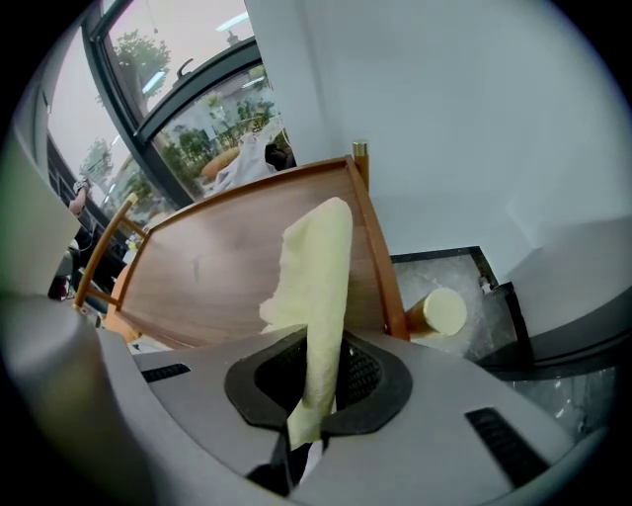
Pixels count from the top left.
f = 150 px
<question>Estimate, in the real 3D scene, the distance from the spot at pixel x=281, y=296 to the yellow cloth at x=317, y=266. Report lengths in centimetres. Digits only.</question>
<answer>6.4</answer>
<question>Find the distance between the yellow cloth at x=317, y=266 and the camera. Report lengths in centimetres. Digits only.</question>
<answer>8.9</answer>
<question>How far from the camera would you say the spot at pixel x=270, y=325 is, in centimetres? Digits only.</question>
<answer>12.8</answer>
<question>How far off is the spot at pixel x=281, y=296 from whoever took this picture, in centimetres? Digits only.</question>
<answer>13.2</answer>
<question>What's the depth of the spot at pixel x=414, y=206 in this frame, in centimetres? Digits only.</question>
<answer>51.2</answer>
